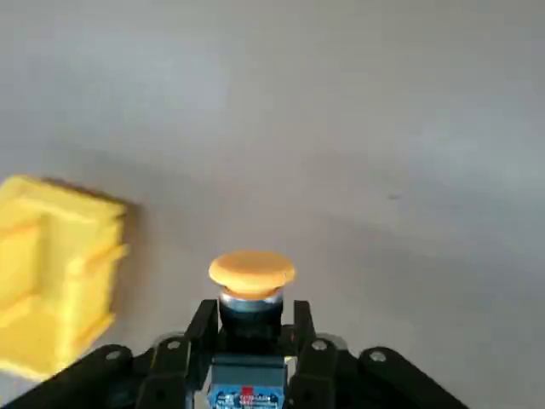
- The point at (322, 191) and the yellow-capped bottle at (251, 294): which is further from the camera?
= point at (322, 191)
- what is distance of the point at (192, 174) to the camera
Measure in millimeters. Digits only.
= 328
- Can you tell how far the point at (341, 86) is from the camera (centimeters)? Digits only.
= 29
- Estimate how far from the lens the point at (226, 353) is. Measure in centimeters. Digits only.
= 13
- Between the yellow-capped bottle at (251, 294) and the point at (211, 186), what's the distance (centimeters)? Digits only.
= 21
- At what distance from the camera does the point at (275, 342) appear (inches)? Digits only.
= 5
